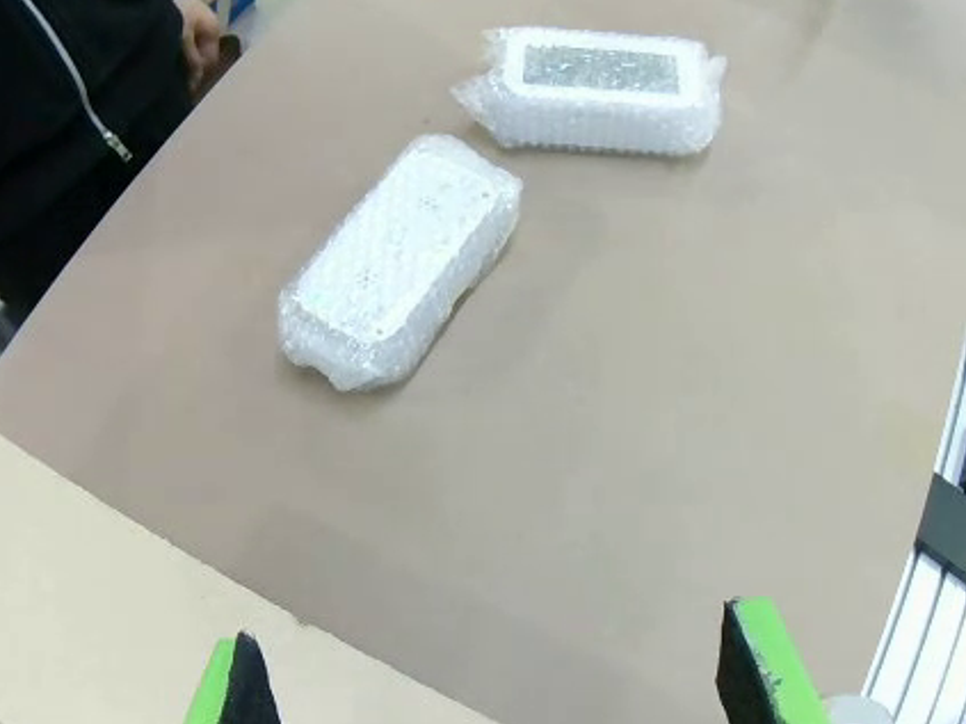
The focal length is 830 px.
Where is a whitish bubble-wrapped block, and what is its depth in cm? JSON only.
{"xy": [361, 314], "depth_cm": 46.9}
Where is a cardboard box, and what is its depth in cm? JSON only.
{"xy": [49, 633], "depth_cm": 34.5}
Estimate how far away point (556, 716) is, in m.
0.42
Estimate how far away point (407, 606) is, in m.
0.45
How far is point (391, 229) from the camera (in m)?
0.49
